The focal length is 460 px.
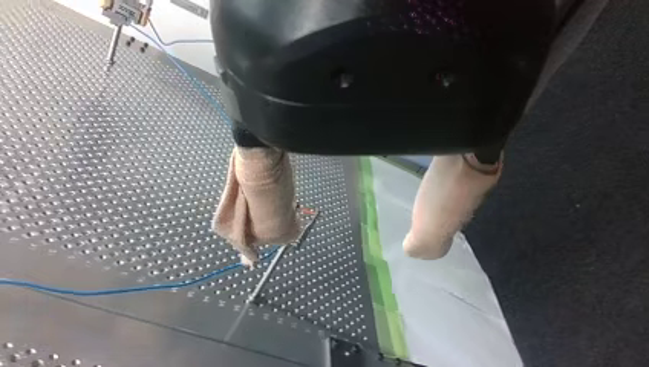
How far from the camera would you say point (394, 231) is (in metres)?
0.94

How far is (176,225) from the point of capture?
65.5 centimetres

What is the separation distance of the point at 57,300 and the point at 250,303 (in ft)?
0.72

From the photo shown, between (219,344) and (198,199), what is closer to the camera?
(219,344)

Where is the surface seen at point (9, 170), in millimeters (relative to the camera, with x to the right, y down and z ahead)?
(-402, -35, 585)

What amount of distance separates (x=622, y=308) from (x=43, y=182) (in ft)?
2.79

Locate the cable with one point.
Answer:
(155, 288)

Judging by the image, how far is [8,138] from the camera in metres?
0.62

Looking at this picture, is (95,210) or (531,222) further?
(531,222)

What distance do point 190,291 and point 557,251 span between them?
2.244ft

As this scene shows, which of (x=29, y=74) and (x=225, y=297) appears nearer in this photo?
(x=225, y=297)

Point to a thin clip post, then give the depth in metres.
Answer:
(279, 254), 0.582 metres

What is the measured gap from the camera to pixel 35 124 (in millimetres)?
673

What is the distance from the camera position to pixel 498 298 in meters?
0.97

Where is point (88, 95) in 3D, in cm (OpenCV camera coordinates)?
(-40.7, -17.3, 78.7)

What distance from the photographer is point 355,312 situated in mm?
698

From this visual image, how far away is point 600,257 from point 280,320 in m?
0.56

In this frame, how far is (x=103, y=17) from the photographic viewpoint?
1.04m

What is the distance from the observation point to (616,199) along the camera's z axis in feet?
2.68
